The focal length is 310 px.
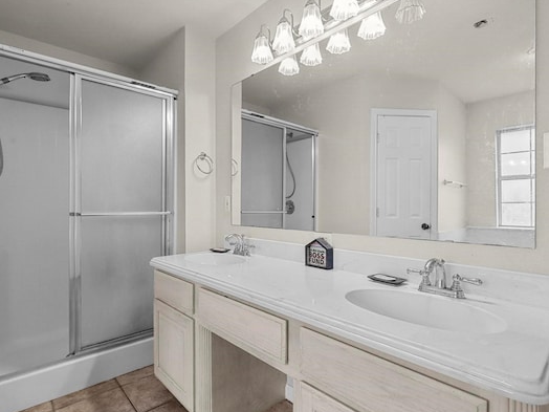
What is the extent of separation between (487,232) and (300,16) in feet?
4.69

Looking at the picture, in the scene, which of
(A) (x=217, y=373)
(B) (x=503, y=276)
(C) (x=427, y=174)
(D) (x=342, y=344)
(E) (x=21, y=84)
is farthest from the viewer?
(E) (x=21, y=84)

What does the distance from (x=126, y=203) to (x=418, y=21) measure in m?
1.99

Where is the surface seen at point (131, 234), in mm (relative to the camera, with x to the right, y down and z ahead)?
(-1033, 205, 2223)

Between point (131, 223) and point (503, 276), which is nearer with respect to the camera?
point (503, 276)

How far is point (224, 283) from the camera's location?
1219 mm

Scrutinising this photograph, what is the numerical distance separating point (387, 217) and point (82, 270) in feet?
6.22

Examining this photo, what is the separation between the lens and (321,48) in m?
1.62

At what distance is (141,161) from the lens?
2222 mm

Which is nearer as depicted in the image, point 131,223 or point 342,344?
point 342,344

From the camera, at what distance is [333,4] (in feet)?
4.61

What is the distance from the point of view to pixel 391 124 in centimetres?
134

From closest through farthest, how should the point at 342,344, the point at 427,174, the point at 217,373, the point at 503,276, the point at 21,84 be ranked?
the point at 342,344 → the point at 503,276 → the point at 427,174 → the point at 217,373 → the point at 21,84

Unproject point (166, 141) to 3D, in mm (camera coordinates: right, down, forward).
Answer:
(-810, -483, 2295)

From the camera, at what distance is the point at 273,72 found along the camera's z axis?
1.88 m

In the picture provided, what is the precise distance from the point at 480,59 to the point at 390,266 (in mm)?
830

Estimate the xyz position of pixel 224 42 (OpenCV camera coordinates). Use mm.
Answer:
(-364, -1192, 2249)

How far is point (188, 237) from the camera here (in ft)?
7.25

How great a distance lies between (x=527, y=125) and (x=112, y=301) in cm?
244

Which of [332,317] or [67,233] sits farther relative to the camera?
[67,233]

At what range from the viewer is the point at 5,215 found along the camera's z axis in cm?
198

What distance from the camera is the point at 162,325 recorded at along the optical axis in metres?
1.67

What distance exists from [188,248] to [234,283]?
1.11 meters
